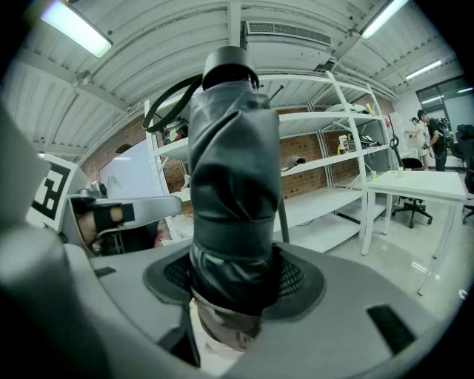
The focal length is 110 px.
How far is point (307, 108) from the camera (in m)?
1.32
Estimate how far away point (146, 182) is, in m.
0.95
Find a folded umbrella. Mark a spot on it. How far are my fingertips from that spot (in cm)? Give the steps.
Where the fingertips would meet: at (229, 239), depth ≈ 10.7 cm
Folded umbrella: at (233, 186), depth ≈ 6.6 cm
Forward = object depth - fingertip depth = 6.6 - 10.7 = -4.1 cm
Right of the fingertips ≈ 0.5 cm
Down from the fingertips ≈ -5.4 cm
Total distance = sqrt(forward^2 + right^2 + down^2) = sqrt((-4.1)^2 + 0.5^2 + (-5.4)^2) = 6.8 cm
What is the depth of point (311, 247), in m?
0.95
